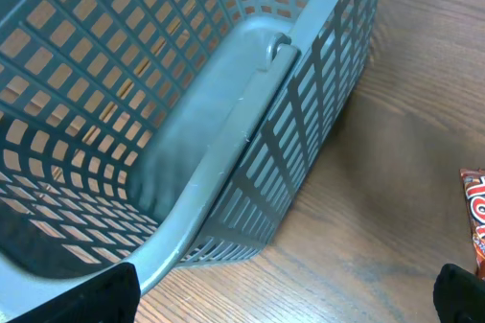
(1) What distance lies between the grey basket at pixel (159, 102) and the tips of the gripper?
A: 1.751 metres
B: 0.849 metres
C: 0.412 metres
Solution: C
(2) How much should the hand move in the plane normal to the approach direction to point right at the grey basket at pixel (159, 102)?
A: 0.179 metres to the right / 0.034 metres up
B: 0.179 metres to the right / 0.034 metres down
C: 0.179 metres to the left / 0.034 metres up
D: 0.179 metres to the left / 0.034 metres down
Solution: D
